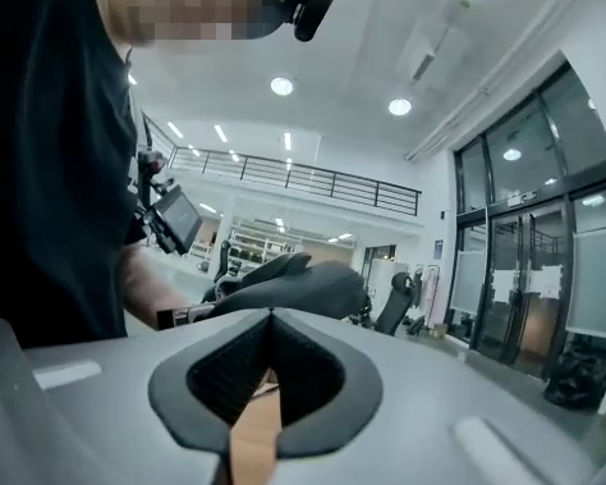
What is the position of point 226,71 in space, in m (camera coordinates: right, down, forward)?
(-1.468, -3.516, 2.862)

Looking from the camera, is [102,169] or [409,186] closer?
[102,169]

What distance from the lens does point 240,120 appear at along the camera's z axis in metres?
4.125

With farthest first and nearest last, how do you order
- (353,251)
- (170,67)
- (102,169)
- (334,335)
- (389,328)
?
(353,251)
(170,67)
(389,328)
(102,169)
(334,335)

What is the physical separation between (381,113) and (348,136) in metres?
1.025

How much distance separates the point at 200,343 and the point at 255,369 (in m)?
0.042

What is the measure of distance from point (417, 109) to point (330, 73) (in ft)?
6.722

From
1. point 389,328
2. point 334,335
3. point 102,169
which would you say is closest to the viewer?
point 334,335

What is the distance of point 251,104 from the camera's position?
3.715 m

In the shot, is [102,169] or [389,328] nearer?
[102,169]

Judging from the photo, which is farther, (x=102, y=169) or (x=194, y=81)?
(x=194, y=81)

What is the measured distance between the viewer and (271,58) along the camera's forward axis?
8.845ft

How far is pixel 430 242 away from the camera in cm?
411.7

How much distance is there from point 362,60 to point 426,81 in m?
1.316

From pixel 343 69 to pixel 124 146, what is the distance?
436.2 centimetres

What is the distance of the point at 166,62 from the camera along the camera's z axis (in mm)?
2386

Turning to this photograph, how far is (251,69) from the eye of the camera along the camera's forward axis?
9.512ft

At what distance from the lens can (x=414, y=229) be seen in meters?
4.568

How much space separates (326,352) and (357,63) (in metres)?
4.424

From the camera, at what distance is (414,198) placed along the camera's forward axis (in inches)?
180.77

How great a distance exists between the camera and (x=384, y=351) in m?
0.073

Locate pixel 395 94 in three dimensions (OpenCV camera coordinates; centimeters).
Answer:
(204.1, -296.1, 320.5)

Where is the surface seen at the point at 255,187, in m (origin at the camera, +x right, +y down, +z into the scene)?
(-1.179, -1.361, 4.562)
